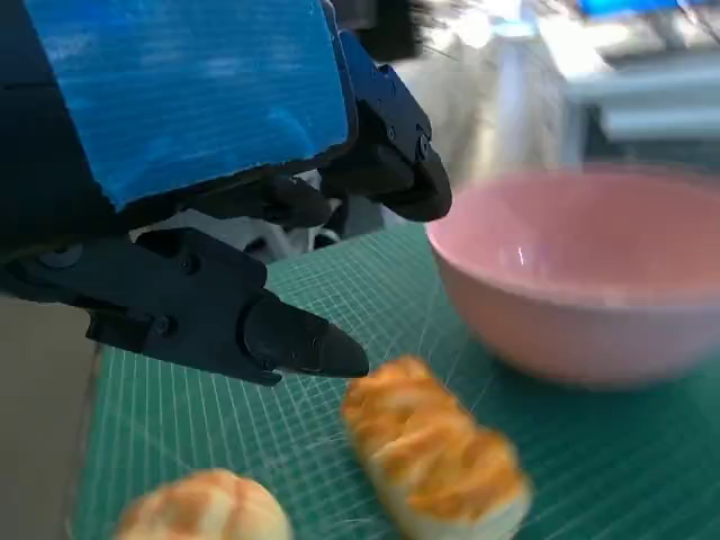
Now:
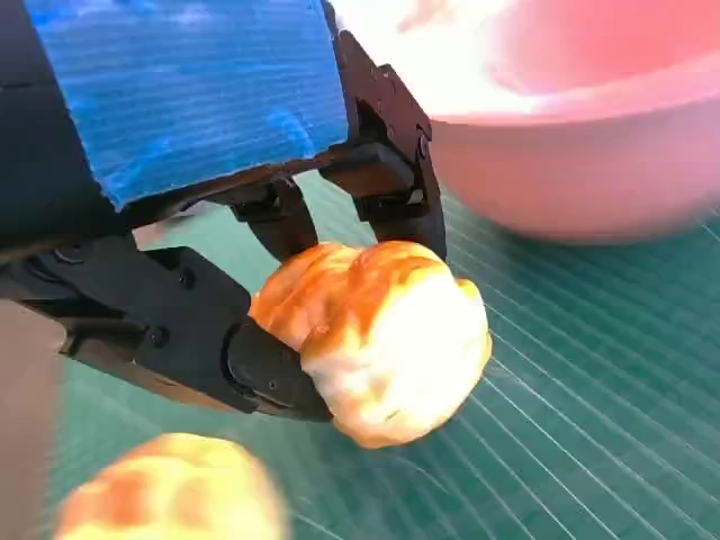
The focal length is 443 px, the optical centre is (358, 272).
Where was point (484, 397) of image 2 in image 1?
hidden
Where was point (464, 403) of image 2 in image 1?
hidden
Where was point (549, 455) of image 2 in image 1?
out of view
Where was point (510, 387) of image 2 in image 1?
hidden
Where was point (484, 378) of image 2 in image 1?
hidden
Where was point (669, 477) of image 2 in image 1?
out of view
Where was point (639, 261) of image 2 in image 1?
[586, 393]
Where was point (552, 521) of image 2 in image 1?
out of view
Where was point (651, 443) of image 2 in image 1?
out of view
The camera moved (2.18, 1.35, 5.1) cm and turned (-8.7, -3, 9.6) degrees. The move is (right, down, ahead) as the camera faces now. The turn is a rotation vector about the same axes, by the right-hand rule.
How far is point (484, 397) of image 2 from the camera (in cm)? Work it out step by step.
Match in image 1: hidden, so can't triangulate
Depth by eye: about 18.5 cm
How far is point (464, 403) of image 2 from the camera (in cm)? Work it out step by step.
Match in image 1: hidden, so can't triangulate
Depth by eye: about 18.6 cm
